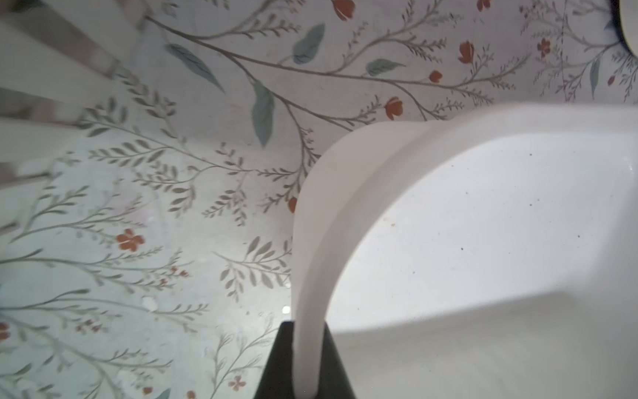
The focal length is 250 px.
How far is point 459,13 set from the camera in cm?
18.1

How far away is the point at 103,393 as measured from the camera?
6.45 inches

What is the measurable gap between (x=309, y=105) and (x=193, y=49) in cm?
7.5

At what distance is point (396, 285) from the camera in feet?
0.481

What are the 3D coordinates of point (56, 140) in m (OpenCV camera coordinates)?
(-0.134, -0.028, 0.122)

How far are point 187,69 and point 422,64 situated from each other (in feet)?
0.518

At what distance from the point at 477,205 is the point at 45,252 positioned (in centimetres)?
24.7

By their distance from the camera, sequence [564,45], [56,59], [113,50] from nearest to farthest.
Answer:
[56,59] → [113,50] → [564,45]

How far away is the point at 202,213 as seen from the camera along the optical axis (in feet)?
0.529

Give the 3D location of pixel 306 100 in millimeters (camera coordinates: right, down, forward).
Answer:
(-9, -62, 165)

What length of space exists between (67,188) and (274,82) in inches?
5.30

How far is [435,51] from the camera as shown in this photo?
0.595 feet

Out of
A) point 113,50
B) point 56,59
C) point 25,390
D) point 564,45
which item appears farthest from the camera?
point 564,45

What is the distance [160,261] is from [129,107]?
0.090 meters

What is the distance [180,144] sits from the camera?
0.493 ft

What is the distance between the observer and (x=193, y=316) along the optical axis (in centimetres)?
17.1

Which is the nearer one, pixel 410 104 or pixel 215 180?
pixel 215 180

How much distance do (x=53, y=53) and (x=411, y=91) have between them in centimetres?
19.2

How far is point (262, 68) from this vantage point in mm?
154

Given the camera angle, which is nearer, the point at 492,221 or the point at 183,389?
the point at 492,221

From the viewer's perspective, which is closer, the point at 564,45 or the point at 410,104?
the point at 410,104

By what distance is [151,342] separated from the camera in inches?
6.55

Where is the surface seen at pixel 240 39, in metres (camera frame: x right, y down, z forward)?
(-0.048, -0.091, 0.148)
